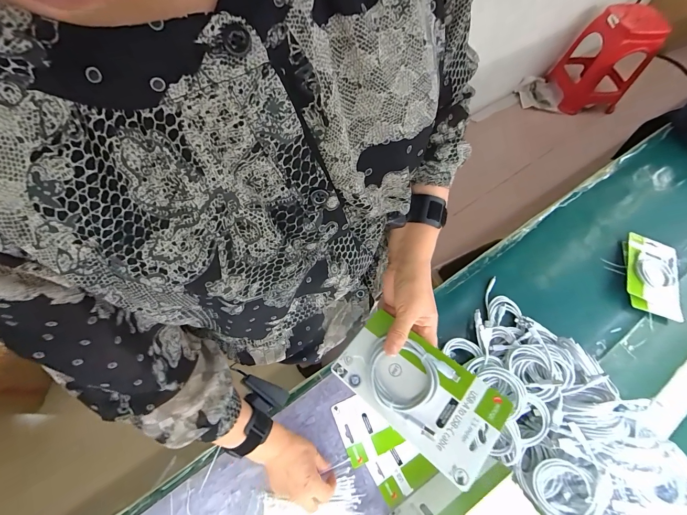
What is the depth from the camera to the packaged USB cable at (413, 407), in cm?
34.3
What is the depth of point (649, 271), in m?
0.67
